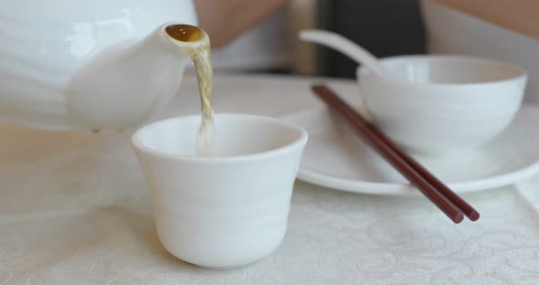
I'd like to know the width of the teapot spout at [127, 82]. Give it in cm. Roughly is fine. 4 cm
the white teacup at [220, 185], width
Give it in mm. 68 mm
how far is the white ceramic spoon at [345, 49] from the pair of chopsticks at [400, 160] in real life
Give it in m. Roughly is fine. 0.14 m
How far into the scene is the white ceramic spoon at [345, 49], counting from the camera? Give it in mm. 609 mm
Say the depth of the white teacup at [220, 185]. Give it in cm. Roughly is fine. 39 cm
